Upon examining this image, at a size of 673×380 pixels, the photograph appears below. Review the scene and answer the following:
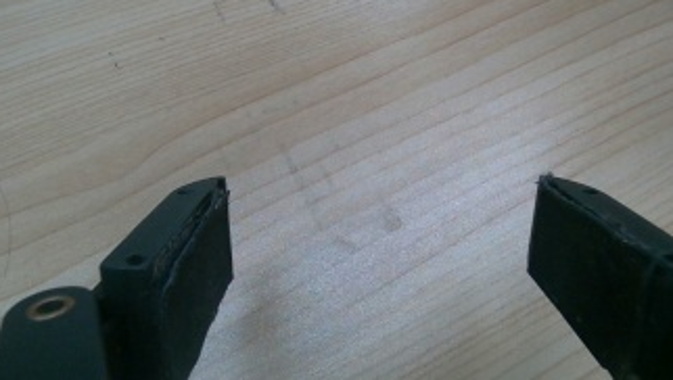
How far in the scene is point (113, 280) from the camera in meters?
0.066

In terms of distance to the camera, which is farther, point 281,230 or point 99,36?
point 99,36

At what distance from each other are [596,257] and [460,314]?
60 millimetres

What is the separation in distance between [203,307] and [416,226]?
0.256ft

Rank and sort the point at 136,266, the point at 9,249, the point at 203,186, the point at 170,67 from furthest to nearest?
1. the point at 170,67
2. the point at 9,249
3. the point at 203,186
4. the point at 136,266

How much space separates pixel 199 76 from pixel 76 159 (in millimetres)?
50

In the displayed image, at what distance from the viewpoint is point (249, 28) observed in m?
0.172

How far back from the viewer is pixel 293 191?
0.147 m

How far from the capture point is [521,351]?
129 millimetres

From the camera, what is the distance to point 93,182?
5.73 inches

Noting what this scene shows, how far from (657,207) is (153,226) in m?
0.155

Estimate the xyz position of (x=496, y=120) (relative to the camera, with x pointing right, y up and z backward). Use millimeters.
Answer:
(57, 25, -160)

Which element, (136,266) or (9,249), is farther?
(9,249)

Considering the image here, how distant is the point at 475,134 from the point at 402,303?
6.5 centimetres

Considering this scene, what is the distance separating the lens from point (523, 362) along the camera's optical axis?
128 millimetres

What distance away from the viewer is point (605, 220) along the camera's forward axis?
0.257ft

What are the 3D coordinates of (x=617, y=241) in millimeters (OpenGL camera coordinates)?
(45, -8, -73)

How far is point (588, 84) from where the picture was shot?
16.8 cm

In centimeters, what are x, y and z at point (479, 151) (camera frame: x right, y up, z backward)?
(4.9, 1.3, -15.5)

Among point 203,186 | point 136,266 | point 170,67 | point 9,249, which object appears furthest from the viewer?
point 170,67

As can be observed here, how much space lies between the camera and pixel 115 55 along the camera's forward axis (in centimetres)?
16.5

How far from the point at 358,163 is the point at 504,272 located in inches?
2.24

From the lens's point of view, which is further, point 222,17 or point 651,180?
point 222,17
